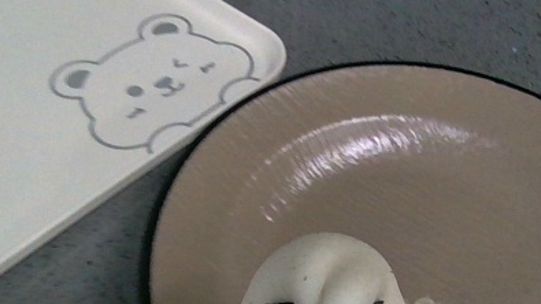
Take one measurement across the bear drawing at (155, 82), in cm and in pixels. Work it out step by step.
Real size ≈ 10.1 cm
Endpoints: (89, 119), (226, 43)
Apparent size = √((226 − 89)² + (119 − 43)²) = 157 px
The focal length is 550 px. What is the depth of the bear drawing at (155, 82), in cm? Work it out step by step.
Distance from the camera = focal length × real size ÷ apparent size = 550 × 10.1 ÷ 157 = 35.4 cm
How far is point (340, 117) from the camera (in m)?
0.267
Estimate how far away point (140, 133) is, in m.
0.305
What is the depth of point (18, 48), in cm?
35.7
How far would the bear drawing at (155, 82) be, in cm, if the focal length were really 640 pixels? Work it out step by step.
Distance from the camera = focal length × real size ÷ apparent size = 640 × 10.1 ÷ 157 = 41.2 cm
